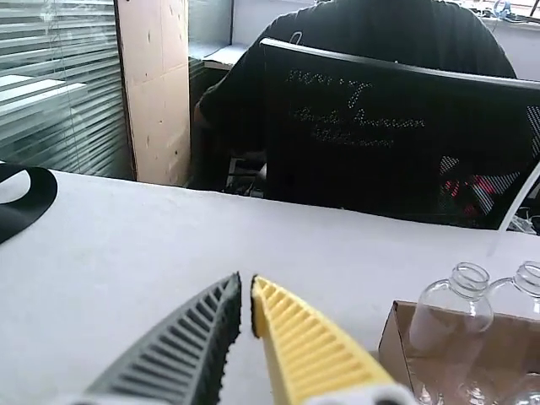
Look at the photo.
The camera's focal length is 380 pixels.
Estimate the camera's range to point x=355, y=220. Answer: 49.6 cm
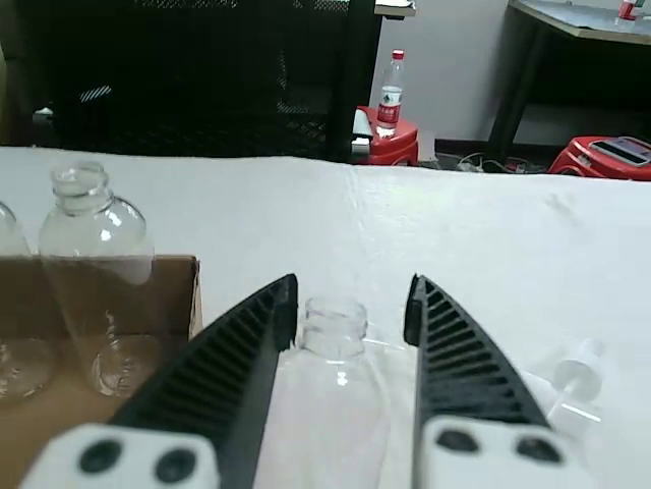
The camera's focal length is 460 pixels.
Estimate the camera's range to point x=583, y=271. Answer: 38.2 cm
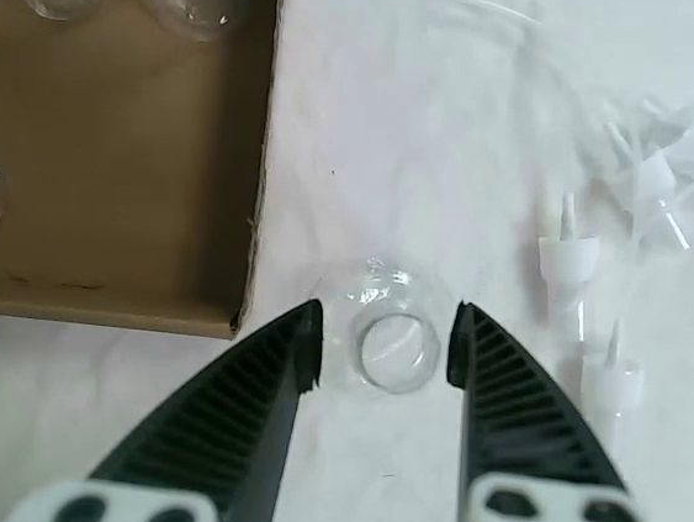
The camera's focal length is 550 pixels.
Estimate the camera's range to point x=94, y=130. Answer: 22.7 cm
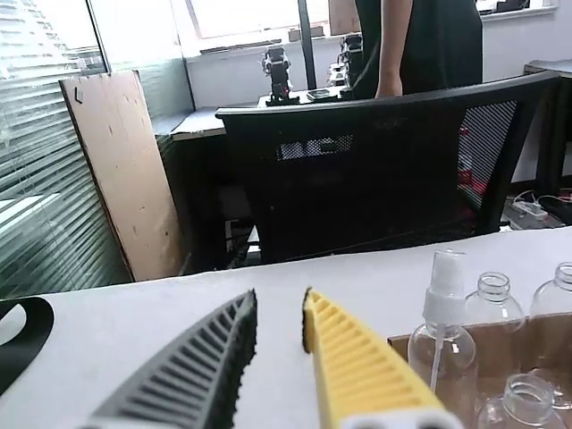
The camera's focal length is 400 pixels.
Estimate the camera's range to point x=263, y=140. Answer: 63.5 cm
